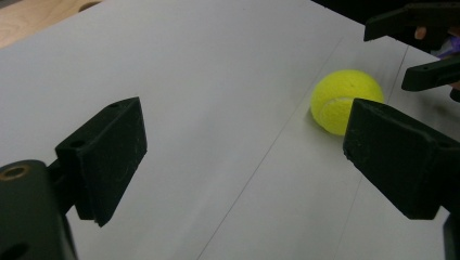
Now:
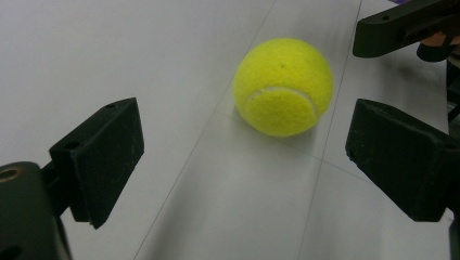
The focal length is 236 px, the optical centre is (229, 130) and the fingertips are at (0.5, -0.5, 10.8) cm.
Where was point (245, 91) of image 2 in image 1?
[324, 99]
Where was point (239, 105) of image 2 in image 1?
[315, 109]
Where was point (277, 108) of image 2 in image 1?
[345, 111]
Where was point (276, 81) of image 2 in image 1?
[347, 94]
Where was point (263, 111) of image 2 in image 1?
[335, 112]
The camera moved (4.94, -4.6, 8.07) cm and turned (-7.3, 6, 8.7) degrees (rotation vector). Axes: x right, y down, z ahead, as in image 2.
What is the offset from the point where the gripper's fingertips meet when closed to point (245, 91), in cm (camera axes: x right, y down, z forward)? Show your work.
Same point in image 1: (324, 99)
Lens distortion: small
Corrected for the turn = (324, 99) rotated by (7.3, -6, -8.7) degrees = (291, 57)
Parallax in x = 291 − 245 = 46 px
Pixels from centre = 291 − 229 = 62 px
Depth = (focal length × move right − pixels from centre × move ahead) / parallax = (236 × 4.94 − 62 × 8.07) / 46 = (1165.84 − 500.34) / 46 = 665.5 / 46 = 14.5 cm
Right of the camera = (x − centre x) × depth / focal length = (245 − 229) × 14.5 / 236 = 1.0 cm
Down from the camera = (y − centre y) × depth / focal length = (91 − 130) × 14.5 / 236 = -2.4 cm
From the fingertips = (right, down, depth) − fingertips = (1.0, -2.4, 14.5) − (0.5, -0.5, 10.8) = (0.5, -1.9, 3.7) cm
Would closing now pinch that exact spot? no
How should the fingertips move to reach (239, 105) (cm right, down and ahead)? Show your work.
Same point in image 1: (315, 109)
Lens distortion: small
Corrected for the turn = (315, 109) rotated by (7.3, -6, -8.7) degrees = (283, 68)
Parallax in x = 283 − 239 = 44 px
Pixels from centre = 283 − 229 = 54 px
Depth = (focal length × move right − pixels from centre × move ahead) / parallax = (236 × 4.94 − 54 × 8.07) / 44 = (1165.84 − 435.78) / 44 = 730.06 / 44 = 16.6 cm
Right of the camera = (x − centre x) × depth / focal length = (239 − 229) × 16.6 / 236 = 0.7 cm
Down from the camera = (y − centre y) × depth / focal length = (105 − 130) × 16.6 / 236 = -1.8 cm
From the fingertips = (right, down, depth) − fingertips = (0.7, -1.8, 16.6) − (0.5, -0.5, 10.8) = (0.2, -1.3, 5.8) cm
Would closing now pinch that exact spot? no
